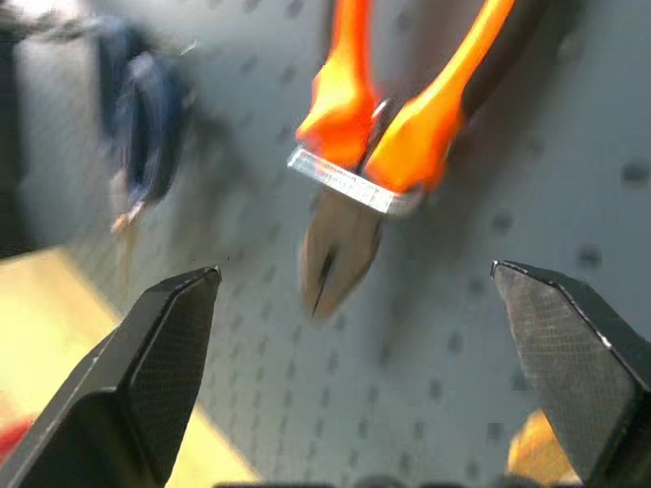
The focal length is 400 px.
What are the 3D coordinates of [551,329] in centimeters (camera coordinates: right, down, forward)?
(4.6, 1.8, 8.0)

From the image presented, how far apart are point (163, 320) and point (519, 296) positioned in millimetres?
78

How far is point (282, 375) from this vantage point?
23.8 centimetres

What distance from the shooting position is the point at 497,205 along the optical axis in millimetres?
136

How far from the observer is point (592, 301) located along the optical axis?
0.244 ft

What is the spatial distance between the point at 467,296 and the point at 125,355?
0.123 meters

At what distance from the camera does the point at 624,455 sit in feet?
0.205

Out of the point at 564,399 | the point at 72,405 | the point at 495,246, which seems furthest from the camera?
the point at 495,246

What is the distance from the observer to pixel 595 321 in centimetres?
6.9

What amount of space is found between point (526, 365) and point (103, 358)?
8.7 centimetres

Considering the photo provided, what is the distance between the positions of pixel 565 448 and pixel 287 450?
21.1 cm

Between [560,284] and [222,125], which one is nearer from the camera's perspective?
[560,284]

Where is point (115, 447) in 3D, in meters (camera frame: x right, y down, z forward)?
(-0.032, 0.032, 0.062)

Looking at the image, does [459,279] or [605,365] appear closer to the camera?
[605,365]

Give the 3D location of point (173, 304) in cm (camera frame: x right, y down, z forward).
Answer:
(-2.8, 1.2, 7.6)

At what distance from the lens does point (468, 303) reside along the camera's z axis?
0.151 m

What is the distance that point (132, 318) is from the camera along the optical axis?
7.3 cm

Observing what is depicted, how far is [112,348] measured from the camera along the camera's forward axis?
0.066 metres

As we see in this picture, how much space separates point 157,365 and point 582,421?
2.99 inches

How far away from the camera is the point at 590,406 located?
6.9 centimetres

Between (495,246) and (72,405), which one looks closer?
(72,405)

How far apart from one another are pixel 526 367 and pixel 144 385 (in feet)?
0.262

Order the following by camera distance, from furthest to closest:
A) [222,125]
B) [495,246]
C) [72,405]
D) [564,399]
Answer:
1. [222,125]
2. [495,246]
3. [564,399]
4. [72,405]
